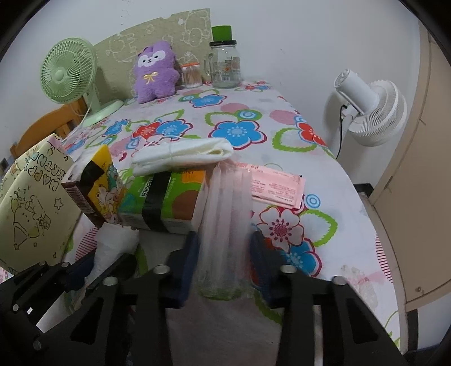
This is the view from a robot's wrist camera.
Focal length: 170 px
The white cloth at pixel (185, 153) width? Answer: 2.3 centimeters.
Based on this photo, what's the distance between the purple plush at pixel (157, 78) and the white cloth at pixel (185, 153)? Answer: 40.1 centimeters.
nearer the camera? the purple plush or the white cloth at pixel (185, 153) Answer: The white cloth.
